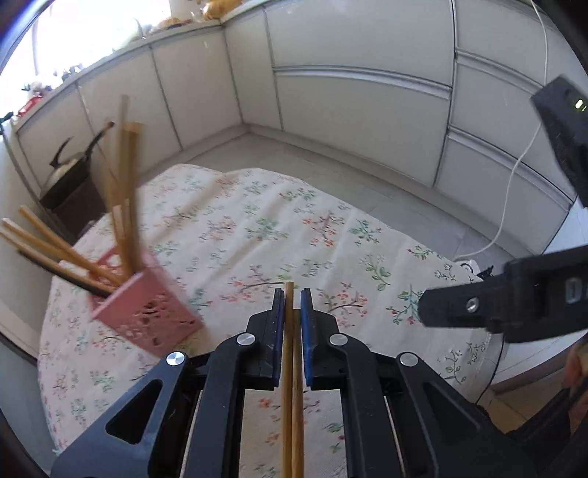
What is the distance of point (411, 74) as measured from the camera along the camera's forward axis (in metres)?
0.425

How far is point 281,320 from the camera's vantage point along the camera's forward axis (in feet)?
0.309

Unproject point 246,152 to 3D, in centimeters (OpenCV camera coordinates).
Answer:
(-25.0, -46.4, 111.1)

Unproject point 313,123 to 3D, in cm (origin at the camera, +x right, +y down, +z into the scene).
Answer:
(8.0, -47.9, 84.3)

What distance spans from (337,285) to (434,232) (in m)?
0.537

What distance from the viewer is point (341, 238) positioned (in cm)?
27.4

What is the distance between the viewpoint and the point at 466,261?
1.514 feet

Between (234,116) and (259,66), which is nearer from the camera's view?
(259,66)

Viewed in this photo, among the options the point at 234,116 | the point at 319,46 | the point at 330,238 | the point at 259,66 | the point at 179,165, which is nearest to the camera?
the point at 330,238

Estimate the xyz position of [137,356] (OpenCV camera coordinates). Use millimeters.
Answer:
(-180, 133, 189)

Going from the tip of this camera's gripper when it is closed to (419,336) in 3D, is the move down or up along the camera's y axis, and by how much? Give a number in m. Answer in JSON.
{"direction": "down", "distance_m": 0.057}

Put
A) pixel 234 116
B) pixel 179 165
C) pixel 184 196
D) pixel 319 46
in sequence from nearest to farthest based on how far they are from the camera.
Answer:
pixel 184 196 < pixel 179 165 < pixel 319 46 < pixel 234 116

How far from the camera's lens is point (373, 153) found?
71.8cm

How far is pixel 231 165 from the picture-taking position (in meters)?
1.025

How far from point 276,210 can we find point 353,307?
0.178 metres

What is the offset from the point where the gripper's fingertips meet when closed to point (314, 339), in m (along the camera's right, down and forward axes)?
(0.008, 0.003, -0.050)

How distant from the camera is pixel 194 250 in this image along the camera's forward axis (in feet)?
0.953

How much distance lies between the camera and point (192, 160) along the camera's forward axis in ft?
3.762

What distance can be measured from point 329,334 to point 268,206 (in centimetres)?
26.3

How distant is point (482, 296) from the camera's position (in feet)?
0.196

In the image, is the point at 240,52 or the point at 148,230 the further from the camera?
the point at 240,52

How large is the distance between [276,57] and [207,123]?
57.2 cm

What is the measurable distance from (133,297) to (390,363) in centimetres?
17.5

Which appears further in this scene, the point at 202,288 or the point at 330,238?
the point at 330,238

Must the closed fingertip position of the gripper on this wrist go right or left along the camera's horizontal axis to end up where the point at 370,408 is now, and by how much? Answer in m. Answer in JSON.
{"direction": "right", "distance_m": 0.021}

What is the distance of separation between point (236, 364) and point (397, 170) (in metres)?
0.767

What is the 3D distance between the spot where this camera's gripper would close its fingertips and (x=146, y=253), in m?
0.125
